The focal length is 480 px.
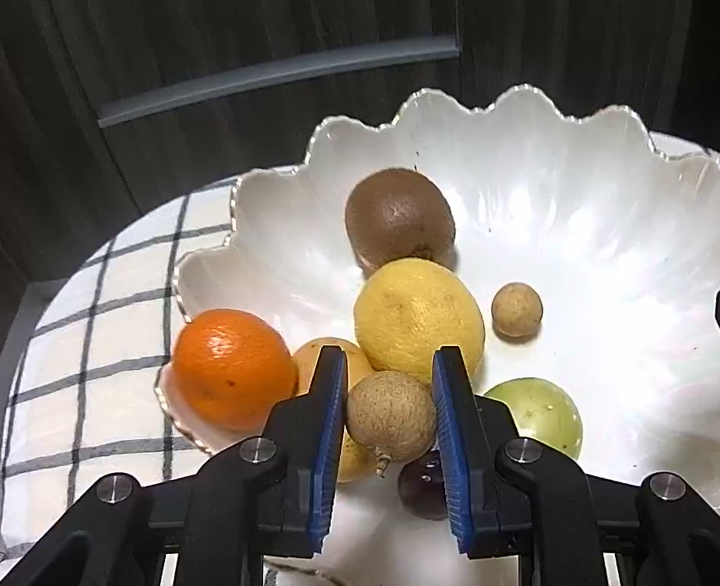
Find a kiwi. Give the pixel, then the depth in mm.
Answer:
(399, 217), 234 mm

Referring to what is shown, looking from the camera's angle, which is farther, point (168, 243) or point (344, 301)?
point (168, 243)

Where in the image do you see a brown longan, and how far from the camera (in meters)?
(390, 414), 0.105 meters

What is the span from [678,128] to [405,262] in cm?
78.0

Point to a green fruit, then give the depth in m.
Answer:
(539, 414), 0.160 m

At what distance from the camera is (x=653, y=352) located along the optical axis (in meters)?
0.21

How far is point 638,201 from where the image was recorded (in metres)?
0.24

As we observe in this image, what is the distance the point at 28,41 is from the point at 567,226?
776 millimetres

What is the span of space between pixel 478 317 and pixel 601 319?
8.4 cm

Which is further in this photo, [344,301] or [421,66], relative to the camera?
[421,66]

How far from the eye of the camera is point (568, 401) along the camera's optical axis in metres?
0.17

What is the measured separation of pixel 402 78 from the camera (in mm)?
667

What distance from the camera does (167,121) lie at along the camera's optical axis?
68.3 cm

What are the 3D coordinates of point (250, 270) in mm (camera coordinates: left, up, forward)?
(55, 11, 238)

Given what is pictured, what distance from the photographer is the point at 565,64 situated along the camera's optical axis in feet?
2.16

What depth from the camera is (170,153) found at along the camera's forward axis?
0.73m

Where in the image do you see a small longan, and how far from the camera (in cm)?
(517, 309), 21.9 cm

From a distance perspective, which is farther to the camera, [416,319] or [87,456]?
[87,456]

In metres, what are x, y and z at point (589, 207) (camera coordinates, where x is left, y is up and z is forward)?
(-0.136, 0.048, 0.258)

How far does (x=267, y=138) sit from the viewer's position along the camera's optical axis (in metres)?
0.73

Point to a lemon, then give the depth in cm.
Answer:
[419, 319], 18.7 cm

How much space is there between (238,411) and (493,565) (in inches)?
4.42

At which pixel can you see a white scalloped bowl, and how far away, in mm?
[629,208], 241 mm
